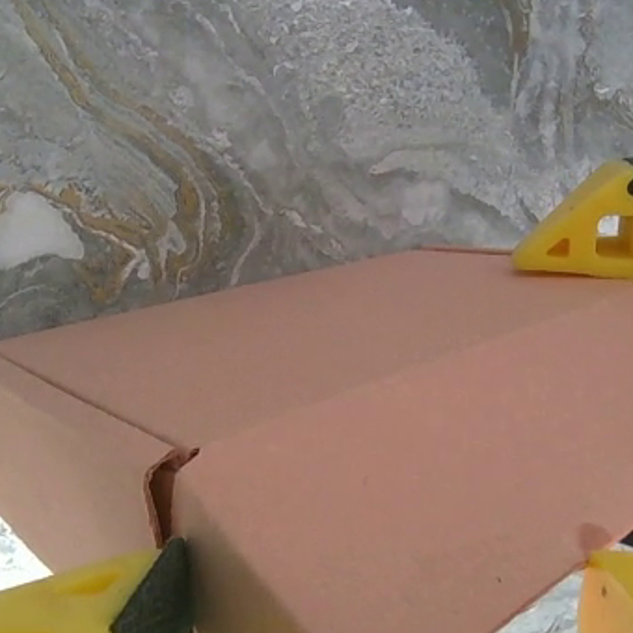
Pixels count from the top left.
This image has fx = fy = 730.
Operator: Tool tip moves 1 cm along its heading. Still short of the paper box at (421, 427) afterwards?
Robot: Yes.
